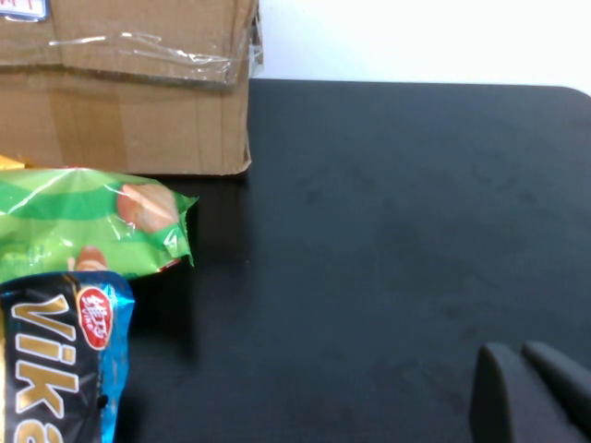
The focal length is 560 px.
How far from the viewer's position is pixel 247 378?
1.054 feet

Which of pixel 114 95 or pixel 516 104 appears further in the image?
pixel 516 104

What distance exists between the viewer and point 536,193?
0.487 metres

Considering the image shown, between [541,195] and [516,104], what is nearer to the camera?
[541,195]

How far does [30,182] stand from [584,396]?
304 mm

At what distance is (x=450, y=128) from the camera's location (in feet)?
1.838

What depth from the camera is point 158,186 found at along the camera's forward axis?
360 mm

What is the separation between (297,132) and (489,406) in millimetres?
446

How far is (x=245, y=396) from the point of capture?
0.312 m

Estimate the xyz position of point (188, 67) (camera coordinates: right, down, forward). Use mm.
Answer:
(-74, -118, 400)

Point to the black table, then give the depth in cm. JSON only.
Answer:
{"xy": [397, 232], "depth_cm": 43.2}

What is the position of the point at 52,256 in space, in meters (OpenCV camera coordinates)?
(-0.134, 0.012, 0.312)

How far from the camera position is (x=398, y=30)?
62.2 cm

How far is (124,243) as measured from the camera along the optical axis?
325 mm

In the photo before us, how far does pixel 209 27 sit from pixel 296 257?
170mm

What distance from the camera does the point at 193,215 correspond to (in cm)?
42.9

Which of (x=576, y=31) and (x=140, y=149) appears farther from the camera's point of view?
(x=576, y=31)

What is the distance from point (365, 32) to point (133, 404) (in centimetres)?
47.4
